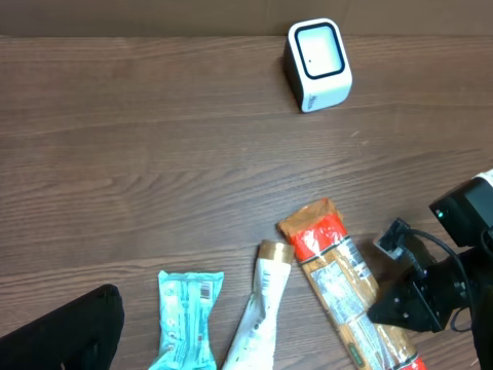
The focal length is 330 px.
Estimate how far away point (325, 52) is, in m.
0.533
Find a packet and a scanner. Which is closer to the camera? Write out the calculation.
Packet: pixel (341, 293), depth ≈ 46.8 cm
Scanner: pixel (319, 63), depth ≈ 53.1 cm
Comparison: 46.8 < 53.1
Closer: packet
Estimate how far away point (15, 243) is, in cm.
44.4
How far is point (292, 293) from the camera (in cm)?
48.5
